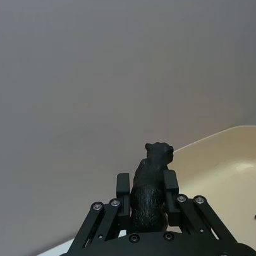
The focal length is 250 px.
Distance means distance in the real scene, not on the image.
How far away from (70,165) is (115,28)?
17.1 centimetres

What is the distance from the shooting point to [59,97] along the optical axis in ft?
0.90

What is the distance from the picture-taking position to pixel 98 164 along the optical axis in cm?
33.6

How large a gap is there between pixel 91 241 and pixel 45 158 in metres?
0.18

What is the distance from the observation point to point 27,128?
272 mm

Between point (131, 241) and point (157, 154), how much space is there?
0.07m

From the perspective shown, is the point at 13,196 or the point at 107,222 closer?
the point at 107,222

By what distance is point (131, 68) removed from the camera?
299mm

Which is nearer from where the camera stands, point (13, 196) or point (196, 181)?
point (13, 196)

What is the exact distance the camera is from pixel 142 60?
0.989ft

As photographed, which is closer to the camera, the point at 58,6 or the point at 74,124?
the point at 58,6

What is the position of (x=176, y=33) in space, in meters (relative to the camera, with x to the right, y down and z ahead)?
(0.060, -0.116, 0.307)

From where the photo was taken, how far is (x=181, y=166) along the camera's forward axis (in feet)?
1.31

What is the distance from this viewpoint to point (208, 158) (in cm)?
42.2

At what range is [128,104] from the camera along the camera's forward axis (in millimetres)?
317

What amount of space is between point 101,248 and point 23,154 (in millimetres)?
199

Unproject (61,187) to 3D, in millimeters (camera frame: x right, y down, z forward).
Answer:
(-86, 77, 323)
